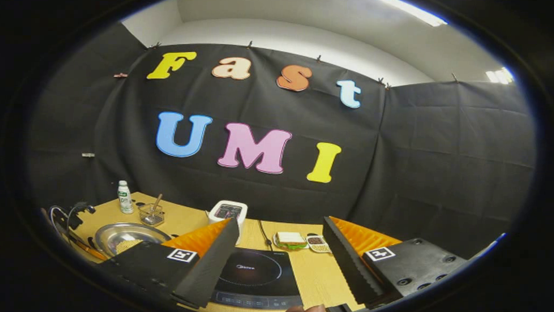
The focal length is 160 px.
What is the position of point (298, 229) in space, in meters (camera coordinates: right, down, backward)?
(0.114, 0.437, -0.773)

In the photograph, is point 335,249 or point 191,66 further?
point 191,66

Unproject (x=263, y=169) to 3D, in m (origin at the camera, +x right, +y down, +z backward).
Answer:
(-0.071, 0.080, -0.844)

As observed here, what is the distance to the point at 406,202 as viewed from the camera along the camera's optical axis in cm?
63.1

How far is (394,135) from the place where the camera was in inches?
32.07

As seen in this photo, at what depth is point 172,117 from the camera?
2.495 feet

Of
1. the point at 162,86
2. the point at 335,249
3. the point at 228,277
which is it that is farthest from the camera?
the point at 162,86

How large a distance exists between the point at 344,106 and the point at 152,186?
1326 mm

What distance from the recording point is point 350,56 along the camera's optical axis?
0.87 metres

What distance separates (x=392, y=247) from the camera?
5.9 cm

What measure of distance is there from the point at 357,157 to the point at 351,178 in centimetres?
15.2

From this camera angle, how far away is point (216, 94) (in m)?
0.79

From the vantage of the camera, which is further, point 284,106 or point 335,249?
point 284,106

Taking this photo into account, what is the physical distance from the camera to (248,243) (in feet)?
1.85

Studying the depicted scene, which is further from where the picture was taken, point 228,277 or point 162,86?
point 162,86

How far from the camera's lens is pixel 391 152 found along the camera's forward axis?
32.01 inches

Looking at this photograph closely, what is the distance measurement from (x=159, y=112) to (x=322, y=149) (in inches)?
39.63

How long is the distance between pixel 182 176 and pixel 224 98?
545mm

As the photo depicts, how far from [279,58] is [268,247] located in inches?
44.32

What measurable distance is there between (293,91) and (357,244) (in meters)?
0.89

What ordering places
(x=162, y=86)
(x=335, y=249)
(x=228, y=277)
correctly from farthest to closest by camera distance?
(x=162, y=86) > (x=228, y=277) > (x=335, y=249)

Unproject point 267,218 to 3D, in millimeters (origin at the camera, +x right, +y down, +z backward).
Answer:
(-59, 405, -870)

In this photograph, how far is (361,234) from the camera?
9.4 centimetres
